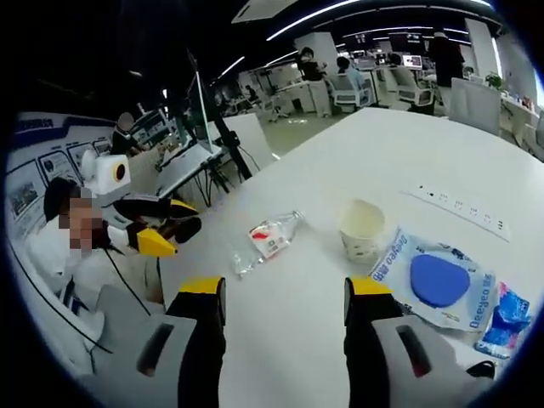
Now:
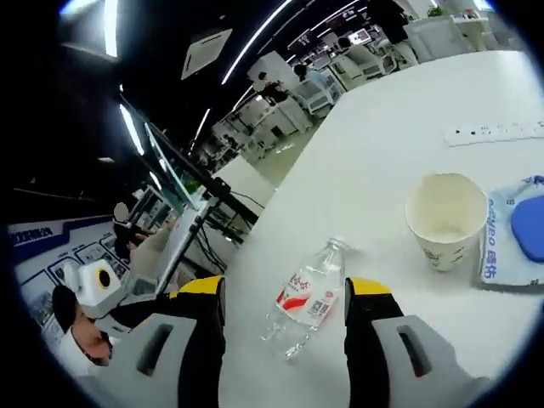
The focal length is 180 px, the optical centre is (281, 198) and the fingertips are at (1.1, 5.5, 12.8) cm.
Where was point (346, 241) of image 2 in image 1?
[305, 216]
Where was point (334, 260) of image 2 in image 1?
[292, 223]
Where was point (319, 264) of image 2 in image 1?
[282, 222]
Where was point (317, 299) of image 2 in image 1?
[273, 239]
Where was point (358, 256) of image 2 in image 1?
[307, 228]
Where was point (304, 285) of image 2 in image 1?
[269, 227]
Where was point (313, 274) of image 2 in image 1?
[276, 225]
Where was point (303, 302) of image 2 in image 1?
[264, 236]
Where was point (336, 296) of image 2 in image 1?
[285, 244]
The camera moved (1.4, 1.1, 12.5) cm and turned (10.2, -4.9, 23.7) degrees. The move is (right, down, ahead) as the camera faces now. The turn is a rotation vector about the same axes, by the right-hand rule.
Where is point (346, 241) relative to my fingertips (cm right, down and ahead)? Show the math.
In image 1: (305, 216)
Lens distortion: too large to triangulate
Depth by eye: about 24.2 cm
Right of the camera: about 9.4 cm
Down from the camera: about 6.2 cm
Offset = (right, down, depth) - fingertips = (9.4, 6.2, 24.2) - (1.1, 5.5, 12.8) = (8.3, 0.7, 11.4) cm
Between the fingers? no
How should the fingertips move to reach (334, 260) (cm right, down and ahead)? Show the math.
In image 1: (292, 223)
Lens distortion: too large to triangulate
Depth by eye: about 18.8 cm
Right of the camera: about 6.0 cm
Down from the camera: about 7.0 cm
Offset = (right, down, depth) - fingertips = (6.0, 7.0, 18.8) - (1.1, 5.5, 12.8) = (4.9, 1.5, 6.0) cm
Between the fingers? no
